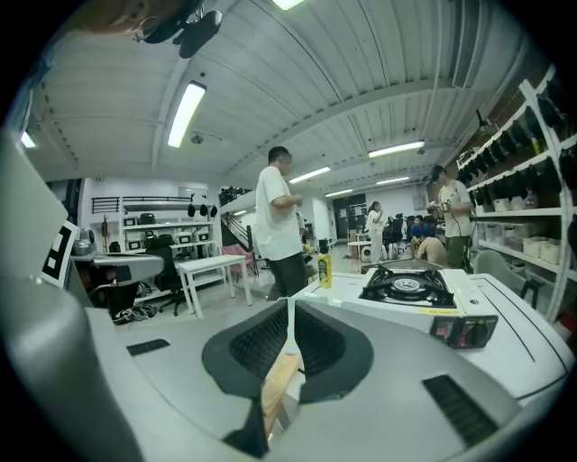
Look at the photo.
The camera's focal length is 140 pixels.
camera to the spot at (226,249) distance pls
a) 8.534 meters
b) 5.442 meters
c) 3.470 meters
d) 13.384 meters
c)
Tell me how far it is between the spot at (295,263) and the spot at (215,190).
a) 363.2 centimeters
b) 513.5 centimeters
a)
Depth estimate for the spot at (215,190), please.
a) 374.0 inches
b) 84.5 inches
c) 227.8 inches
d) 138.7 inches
d)
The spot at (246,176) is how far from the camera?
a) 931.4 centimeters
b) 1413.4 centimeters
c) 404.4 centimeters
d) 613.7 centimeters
c)
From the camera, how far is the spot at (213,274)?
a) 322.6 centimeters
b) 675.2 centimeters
a)
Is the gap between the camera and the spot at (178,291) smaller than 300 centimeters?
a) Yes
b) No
a)
